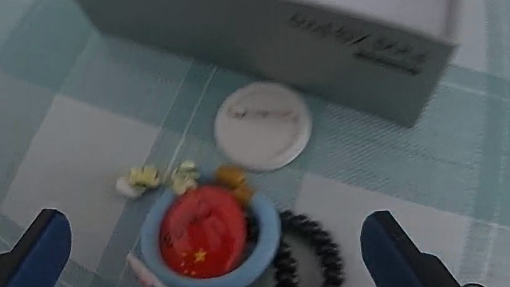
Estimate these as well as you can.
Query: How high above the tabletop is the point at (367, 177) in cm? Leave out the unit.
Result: 0.0
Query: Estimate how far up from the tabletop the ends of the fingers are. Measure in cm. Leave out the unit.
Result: 2.4
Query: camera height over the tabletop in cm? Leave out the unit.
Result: 15.3
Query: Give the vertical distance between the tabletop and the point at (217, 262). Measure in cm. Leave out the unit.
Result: 2.3
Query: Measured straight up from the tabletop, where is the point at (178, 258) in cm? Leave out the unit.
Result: 1.8
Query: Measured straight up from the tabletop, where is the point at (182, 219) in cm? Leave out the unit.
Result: 1.5
